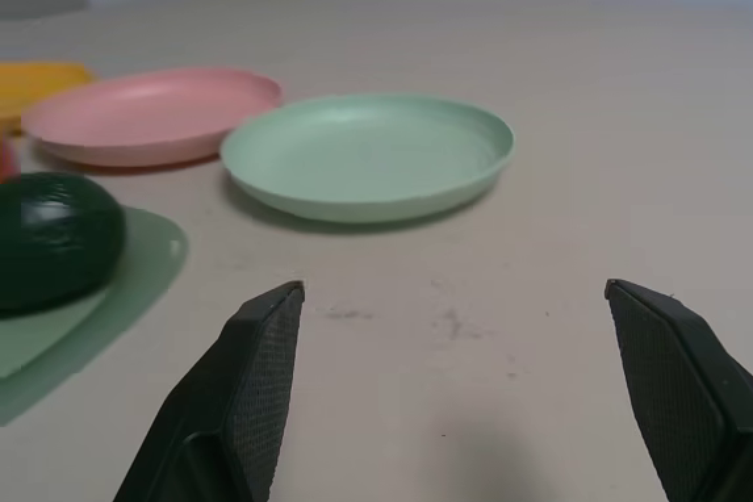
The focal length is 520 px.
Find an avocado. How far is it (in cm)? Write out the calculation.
Location: (62, 225)
Edges: (63, 174), (63, 301)
Size in the image = 301 - 174 = 127 px
Actual size ≈ 5.9 cm
Depth = focal length × actual size / size in the image = 520 × 5.9 / 127 = 24.2 cm
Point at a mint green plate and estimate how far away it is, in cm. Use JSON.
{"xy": [351, 157], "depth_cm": 34.6}
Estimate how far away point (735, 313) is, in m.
0.225
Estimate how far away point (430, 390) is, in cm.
19.6
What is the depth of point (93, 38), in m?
0.633
